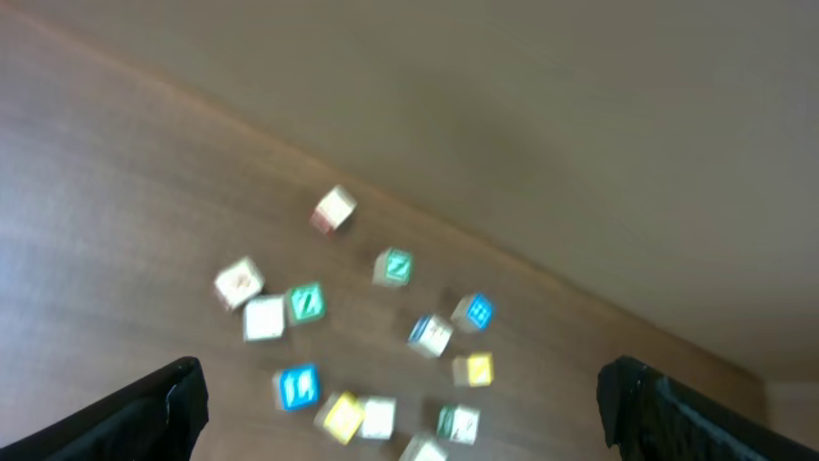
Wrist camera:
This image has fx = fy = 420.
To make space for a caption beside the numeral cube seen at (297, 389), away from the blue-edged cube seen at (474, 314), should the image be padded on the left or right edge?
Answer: Left
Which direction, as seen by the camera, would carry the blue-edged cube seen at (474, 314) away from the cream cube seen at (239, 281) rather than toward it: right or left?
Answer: Right
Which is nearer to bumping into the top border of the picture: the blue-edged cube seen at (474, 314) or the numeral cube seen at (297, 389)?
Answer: The blue-edged cube
